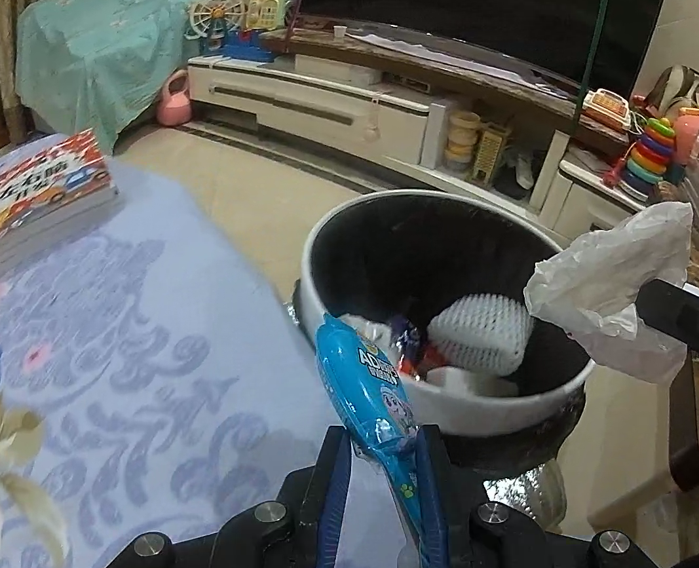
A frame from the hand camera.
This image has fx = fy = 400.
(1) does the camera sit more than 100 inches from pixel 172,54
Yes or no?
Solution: no
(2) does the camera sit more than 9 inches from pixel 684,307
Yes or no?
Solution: no
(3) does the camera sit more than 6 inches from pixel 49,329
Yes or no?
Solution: yes
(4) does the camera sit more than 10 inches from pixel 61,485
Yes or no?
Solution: no
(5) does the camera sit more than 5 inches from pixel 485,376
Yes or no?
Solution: yes
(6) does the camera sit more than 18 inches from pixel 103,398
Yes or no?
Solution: no
